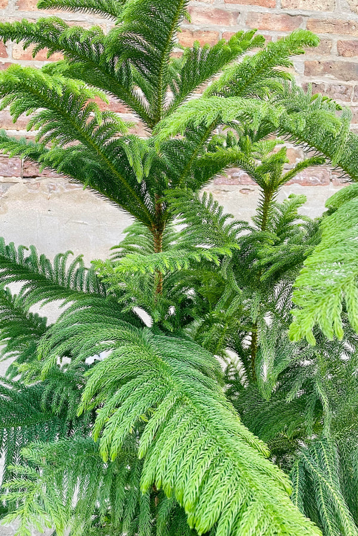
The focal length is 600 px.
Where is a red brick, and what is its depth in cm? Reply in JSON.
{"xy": [274, 21], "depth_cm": 218.2}
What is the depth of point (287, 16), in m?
2.19
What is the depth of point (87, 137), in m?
1.23
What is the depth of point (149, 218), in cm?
136.8
